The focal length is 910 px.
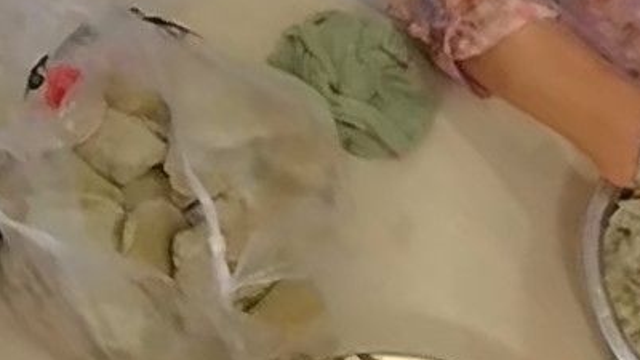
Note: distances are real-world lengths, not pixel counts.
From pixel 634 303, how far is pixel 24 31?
48.1 cm

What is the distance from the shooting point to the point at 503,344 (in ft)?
2.238

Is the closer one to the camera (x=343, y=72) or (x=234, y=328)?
(x=234, y=328)

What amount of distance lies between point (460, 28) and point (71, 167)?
0.293 metres

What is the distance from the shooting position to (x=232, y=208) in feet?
2.025

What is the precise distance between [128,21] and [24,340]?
237 millimetres

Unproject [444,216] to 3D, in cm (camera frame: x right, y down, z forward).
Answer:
(9.2, 2.7, 71.2)

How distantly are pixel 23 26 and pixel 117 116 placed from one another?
0.109 meters

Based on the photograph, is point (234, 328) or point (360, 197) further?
point (360, 197)

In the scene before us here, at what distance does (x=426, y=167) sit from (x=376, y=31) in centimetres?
11.2

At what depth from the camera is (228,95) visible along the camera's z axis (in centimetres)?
62.0

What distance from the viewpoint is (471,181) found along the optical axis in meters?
0.727

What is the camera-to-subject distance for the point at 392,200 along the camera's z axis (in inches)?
27.61

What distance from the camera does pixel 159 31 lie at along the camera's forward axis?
0.634 m

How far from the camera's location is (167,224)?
600mm

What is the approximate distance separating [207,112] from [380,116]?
0.161 meters

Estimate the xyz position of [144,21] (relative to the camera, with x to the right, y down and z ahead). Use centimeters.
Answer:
(-12.4, -11.2, 62.8)

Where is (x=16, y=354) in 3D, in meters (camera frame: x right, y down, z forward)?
(-0.213, 0.123, 0.626)

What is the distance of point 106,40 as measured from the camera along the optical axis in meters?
0.623

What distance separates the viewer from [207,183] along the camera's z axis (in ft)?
1.976
